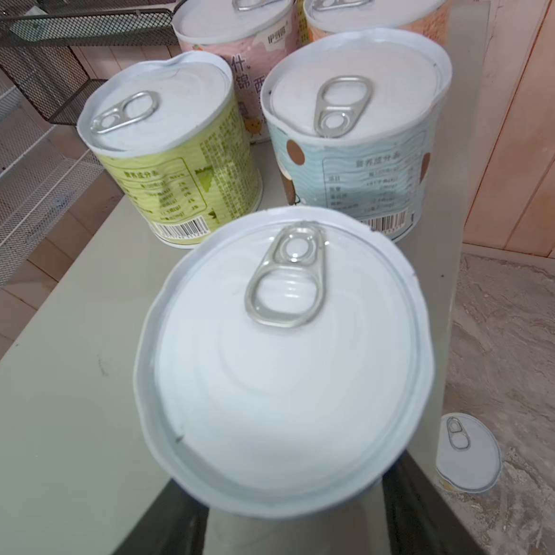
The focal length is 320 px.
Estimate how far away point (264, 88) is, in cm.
13.6
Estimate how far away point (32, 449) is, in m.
0.138
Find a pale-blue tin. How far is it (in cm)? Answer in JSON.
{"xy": [352, 129], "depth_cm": 11.6}
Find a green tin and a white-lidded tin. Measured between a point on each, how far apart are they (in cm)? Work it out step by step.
Green tin: at (175, 148), depth ≈ 13.3 cm
White-lidded tin: at (283, 365), depth ≈ 7.4 cm
Gap across the image ≈ 8.4 cm
Depth gap = 13.3 − 7.4 = 5.9 cm
Straight-line distance = √(gap across the image² + depth gap²) = √(8.4² + 5.9²) = 10.3 cm
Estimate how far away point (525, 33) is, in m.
0.340
